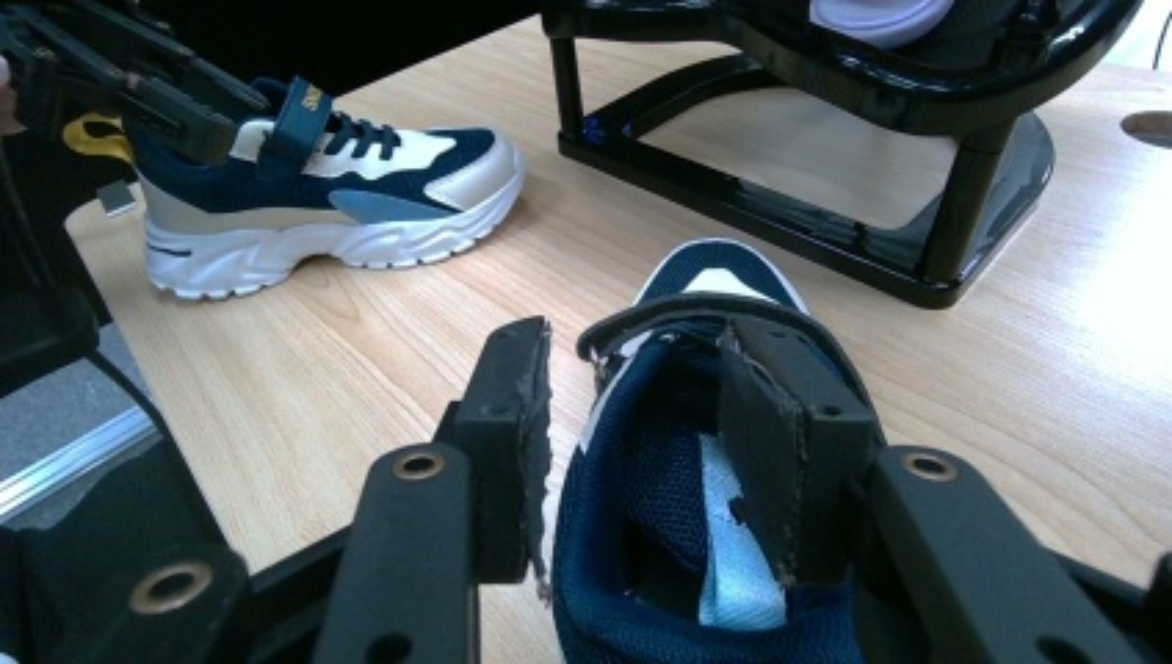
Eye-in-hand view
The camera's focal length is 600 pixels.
Question: The navy strap @ [308, 109] — real length (inches)? Leave out the unit.
Answer: 2.0

Question: What distance is the white ridged sole @ [216, 266] from the camera at (inches)? Leave out the unit.
Answer: 13.2

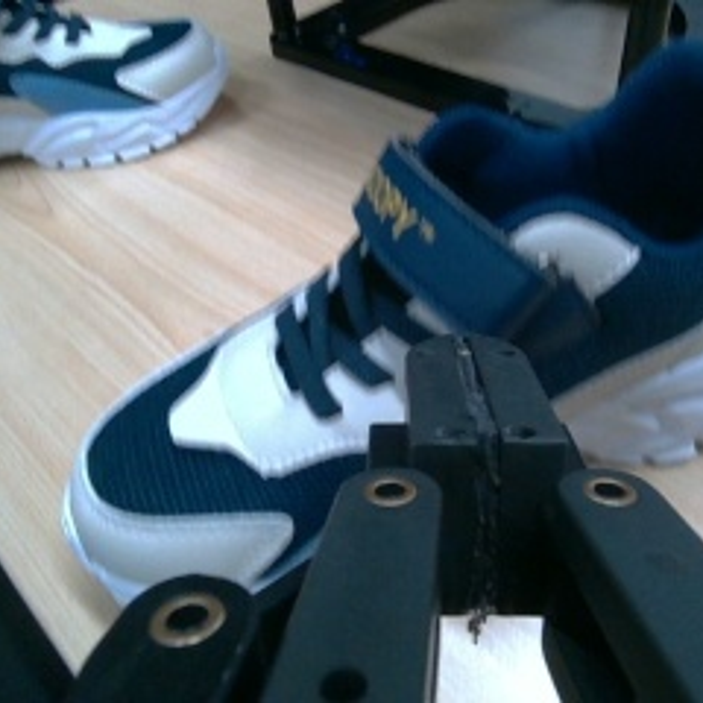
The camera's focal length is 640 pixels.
Question: What distance is the navy strap @ [440, 247] from the camera at (inches)? Leave out the unit.
Answer: 5.1

